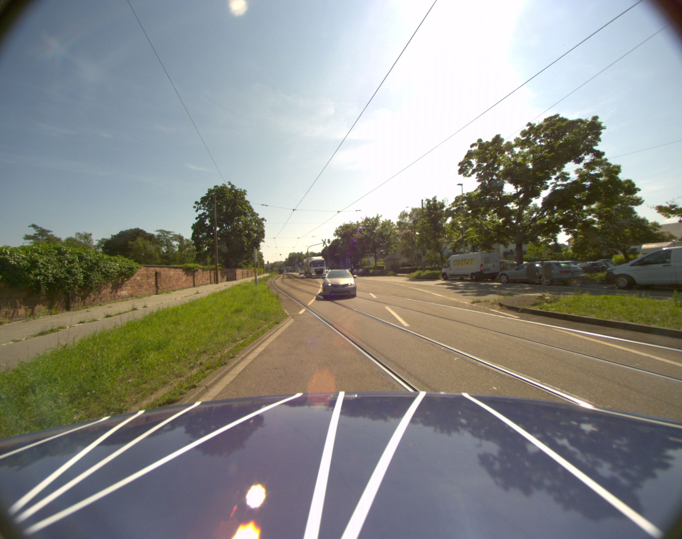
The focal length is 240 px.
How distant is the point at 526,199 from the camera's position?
20.0 m

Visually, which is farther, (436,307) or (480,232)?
(480,232)

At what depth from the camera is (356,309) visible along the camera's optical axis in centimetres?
940

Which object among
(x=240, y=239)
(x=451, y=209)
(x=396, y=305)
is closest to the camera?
(x=396, y=305)

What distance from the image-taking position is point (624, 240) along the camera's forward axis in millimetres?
30798

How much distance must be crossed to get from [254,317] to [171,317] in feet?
10.2

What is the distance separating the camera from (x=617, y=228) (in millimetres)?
30386

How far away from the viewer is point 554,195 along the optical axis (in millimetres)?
15460

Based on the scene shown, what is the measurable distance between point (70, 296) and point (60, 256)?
180 centimetres

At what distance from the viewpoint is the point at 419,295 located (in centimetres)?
1292

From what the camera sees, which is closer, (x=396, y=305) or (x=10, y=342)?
(x=10, y=342)

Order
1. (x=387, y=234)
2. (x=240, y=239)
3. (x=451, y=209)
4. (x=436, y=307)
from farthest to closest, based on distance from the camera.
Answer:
(x=387, y=234) → (x=240, y=239) → (x=451, y=209) → (x=436, y=307)

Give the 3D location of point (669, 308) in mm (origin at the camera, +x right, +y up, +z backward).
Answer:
(8065, -898, -5906)

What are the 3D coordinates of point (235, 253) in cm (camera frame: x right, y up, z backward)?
(-1673, 302, -3757)

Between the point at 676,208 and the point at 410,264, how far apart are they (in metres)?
41.1

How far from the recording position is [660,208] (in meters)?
11.5

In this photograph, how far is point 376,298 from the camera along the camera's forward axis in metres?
12.4

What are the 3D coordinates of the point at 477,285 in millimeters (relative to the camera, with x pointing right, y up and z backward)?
(10003, -969, -17650)

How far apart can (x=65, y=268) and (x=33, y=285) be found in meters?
1.37

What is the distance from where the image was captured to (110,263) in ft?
39.7

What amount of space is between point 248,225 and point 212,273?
490 inches

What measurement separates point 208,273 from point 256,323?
983 inches

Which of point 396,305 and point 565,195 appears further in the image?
point 565,195
